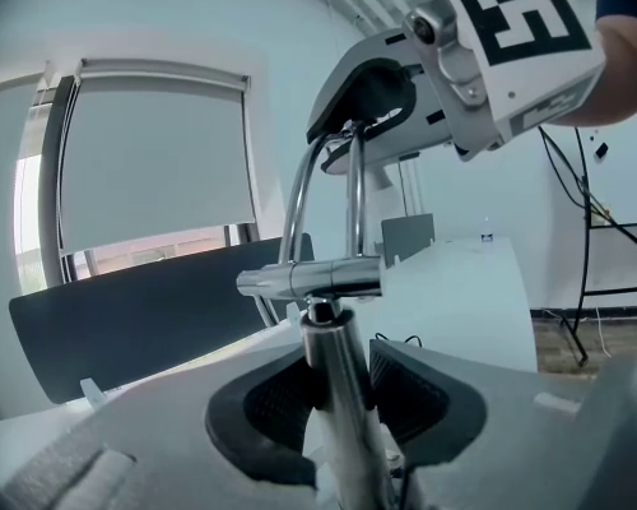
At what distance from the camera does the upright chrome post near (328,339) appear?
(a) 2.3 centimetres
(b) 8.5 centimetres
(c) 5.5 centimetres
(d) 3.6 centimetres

b

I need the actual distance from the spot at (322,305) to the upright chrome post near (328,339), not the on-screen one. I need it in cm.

1.7 centimetres

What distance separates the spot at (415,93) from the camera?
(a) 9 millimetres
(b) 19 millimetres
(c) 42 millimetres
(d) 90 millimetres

d

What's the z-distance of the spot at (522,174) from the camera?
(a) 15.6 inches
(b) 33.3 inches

b

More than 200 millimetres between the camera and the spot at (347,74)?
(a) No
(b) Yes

a

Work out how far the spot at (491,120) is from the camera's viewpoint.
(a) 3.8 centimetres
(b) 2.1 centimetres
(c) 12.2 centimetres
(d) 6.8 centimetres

d

